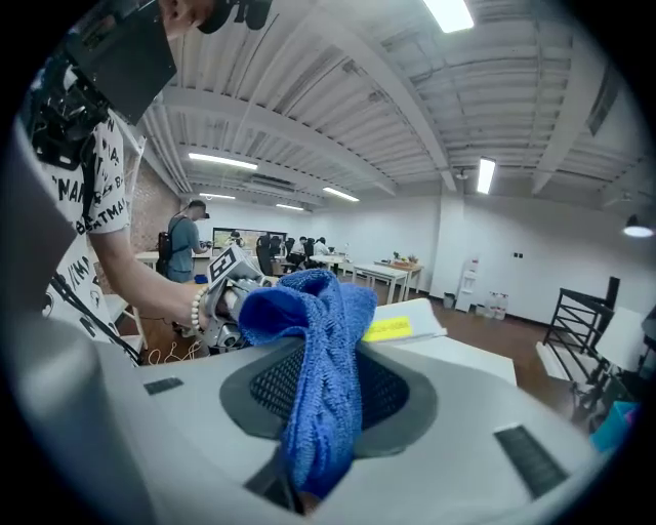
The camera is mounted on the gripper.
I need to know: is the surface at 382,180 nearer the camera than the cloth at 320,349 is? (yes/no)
No
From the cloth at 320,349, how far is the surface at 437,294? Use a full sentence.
The actual distance between the cloth at 320,349 and the surface at 437,294 is close to 4.193 m.
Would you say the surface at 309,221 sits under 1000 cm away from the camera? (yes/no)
Yes
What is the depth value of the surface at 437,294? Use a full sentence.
Looking through the camera, the surface at 437,294 is about 3.256 m away.
